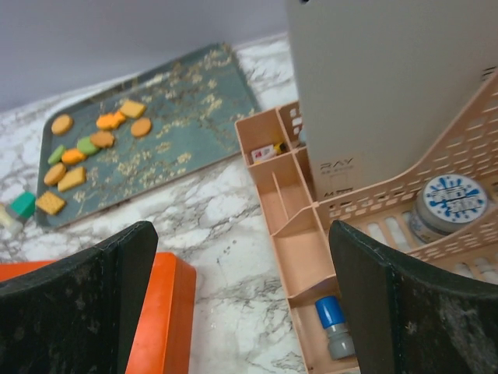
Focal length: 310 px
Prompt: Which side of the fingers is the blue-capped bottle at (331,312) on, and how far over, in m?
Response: 0.097 m to the right.

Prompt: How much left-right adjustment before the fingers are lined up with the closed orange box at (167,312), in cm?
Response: 9.1 cm to the left.

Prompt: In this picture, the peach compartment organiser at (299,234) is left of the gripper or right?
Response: Right.

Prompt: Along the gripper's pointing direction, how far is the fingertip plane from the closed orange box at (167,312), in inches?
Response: Roughly 1.5 in.

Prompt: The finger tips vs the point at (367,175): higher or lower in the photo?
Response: Lower.

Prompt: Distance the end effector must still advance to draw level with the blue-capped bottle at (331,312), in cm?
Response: Roughly 3.5 cm.

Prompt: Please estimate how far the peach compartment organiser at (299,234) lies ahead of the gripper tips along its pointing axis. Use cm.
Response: Roughly 13.1 cm.

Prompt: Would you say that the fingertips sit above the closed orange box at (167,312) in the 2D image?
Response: Yes.

